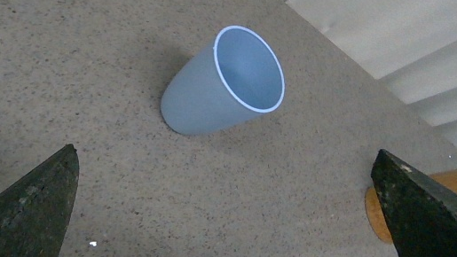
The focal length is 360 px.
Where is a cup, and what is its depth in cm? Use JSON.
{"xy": [208, 95], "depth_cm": 28.1}
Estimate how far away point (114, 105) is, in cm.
32.3
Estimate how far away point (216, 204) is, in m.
0.349
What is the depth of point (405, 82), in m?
0.695
